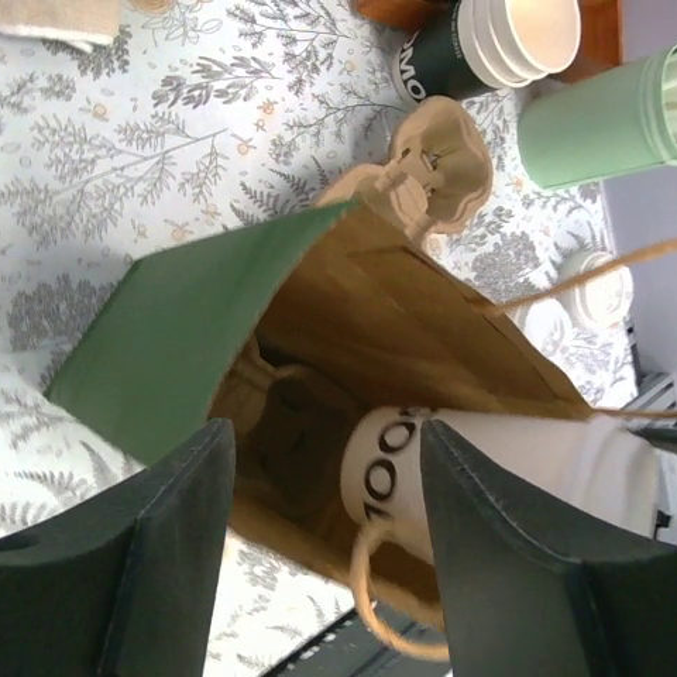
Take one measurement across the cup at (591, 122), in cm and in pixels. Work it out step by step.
Physical size ≈ 15.2 cm
Opposite edges: (518, 137), (663, 108)
Size in pixels = sqrt((663 - 518)^2 + (137 - 108)^2) = 148 px
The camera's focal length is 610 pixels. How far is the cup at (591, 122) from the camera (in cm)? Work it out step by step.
Depth = focal length * physical size / size in pixels = 610 * 15.2 / 148 = 62.6 cm
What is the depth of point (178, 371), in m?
0.225
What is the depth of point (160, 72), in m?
0.432
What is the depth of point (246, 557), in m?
0.477
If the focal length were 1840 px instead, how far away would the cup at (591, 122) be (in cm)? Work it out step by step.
Depth = focal length * physical size / size in pixels = 1840 * 15.2 / 148 = 189.0 cm
